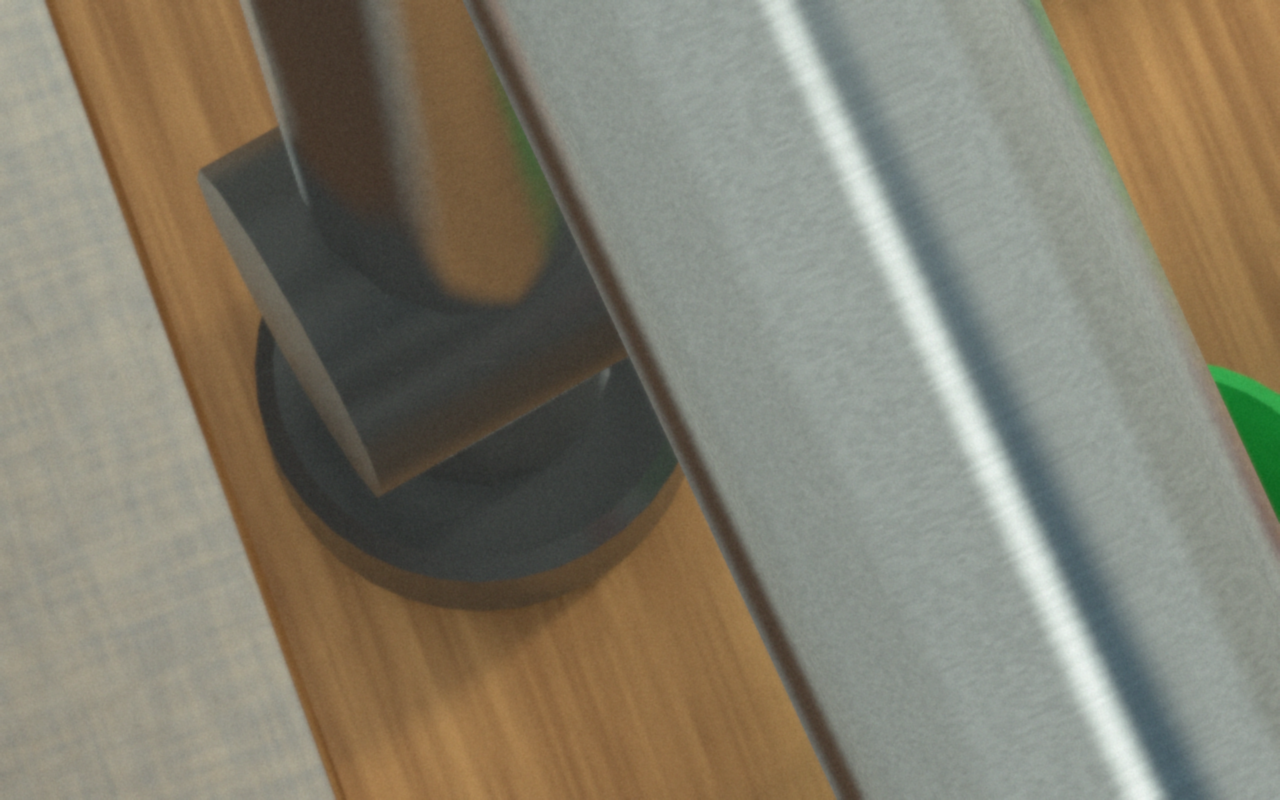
(1) What's farther from the viewpoint: pixel (x=611, y=203) or pixel (x=261, y=379)?
Solution: pixel (x=261, y=379)
(2) Would you say pixel (x=825, y=358) or pixel (x=518, y=442) is farther from the camera?
Solution: pixel (x=518, y=442)
(3) Depth difference? pixel (x=335, y=326) vs. pixel (x=1075, y=428). Measure in centimetres. No need to be exact.
Solution: 37 cm
